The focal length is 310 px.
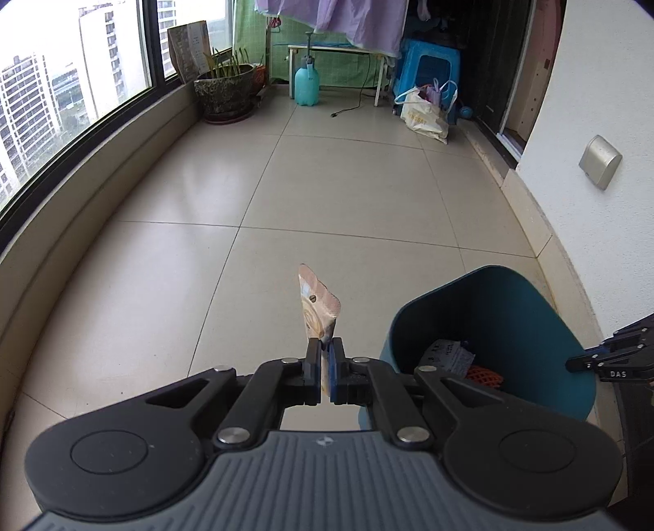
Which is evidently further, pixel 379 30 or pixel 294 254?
pixel 379 30

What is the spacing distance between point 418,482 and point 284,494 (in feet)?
0.080

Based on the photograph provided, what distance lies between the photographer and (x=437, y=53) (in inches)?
47.38

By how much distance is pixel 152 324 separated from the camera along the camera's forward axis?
21.93 inches

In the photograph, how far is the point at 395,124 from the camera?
4.419ft

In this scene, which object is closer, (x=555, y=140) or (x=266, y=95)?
(x=555, y=140)

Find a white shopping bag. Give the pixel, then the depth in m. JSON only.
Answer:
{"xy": [425, 114], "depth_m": 1.216}

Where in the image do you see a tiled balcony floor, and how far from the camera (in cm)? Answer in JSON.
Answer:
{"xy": [285, 196], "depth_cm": 87.0}

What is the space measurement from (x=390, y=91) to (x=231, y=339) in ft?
5.169

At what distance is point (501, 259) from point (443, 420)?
0.836 meters

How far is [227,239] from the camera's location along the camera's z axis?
0.735 meters

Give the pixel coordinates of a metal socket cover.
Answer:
(600, 161)

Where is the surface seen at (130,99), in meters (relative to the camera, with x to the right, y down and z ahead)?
(-0.763, -0.663, 0.849)

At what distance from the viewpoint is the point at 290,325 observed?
59.1 cm

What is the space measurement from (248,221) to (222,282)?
21.0cm

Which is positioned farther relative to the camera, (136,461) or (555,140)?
(555,140)

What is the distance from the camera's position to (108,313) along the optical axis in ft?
1.833

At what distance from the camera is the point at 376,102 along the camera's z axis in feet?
4.850

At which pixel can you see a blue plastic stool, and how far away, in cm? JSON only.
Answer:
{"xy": [429, 69], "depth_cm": 127.2}

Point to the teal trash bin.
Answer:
(490, 310)

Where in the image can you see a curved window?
[61, 102]

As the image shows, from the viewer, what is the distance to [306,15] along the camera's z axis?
3.619 ft

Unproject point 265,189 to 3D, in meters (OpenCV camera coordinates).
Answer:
(-0.191, -0.248, 0.888)
